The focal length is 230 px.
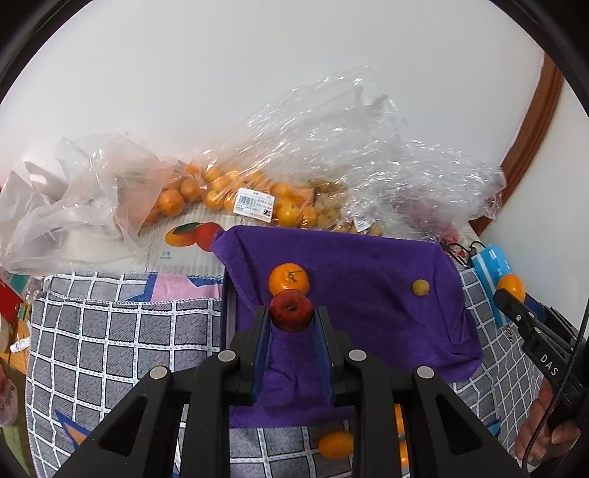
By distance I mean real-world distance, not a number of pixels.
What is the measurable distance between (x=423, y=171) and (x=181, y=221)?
0.35 metres

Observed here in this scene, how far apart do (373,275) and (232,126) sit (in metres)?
0.30

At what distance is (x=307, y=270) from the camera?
27.8 centimetres

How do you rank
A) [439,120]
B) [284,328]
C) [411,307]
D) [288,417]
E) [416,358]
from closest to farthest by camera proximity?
[284,328] → [288,417] → [416,358] → [411,307] → [439,120]

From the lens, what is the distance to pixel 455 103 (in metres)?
0.27

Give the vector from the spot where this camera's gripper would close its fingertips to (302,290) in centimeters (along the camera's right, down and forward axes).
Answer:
(1.2, 0.0, 9.6)

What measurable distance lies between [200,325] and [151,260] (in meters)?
0.11

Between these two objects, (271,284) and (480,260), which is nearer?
(271,284)

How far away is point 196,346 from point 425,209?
0.34 m

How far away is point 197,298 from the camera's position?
22.7 cm

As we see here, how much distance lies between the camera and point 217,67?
0.729ft

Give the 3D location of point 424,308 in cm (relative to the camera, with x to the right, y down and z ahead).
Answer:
(18.8, 7.4, 27.2)

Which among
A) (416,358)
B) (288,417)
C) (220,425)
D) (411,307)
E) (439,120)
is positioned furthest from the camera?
(439,120)

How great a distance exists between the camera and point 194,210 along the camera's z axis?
1.026 feet

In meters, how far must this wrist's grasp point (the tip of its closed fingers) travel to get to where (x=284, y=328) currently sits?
0.01

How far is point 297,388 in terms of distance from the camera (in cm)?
19.0

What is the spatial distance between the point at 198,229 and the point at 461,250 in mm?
486

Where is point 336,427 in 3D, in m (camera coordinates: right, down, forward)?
(0.045, 0.169, 0.174)

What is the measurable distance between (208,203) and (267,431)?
0.962 ft

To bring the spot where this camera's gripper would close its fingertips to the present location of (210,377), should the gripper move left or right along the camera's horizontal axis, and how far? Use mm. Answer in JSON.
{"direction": "left", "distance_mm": 26}

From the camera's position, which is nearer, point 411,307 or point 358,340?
point 358,340

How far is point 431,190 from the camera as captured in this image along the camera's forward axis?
0.881ft

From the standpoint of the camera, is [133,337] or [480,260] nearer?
[133,337]

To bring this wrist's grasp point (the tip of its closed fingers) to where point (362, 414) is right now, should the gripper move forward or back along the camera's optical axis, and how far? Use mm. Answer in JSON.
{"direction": "back", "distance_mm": 82}

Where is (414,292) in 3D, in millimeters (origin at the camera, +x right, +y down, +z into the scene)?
(175, 52, 282)

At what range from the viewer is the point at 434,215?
296 millimetres

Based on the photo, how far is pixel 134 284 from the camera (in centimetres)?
21.9
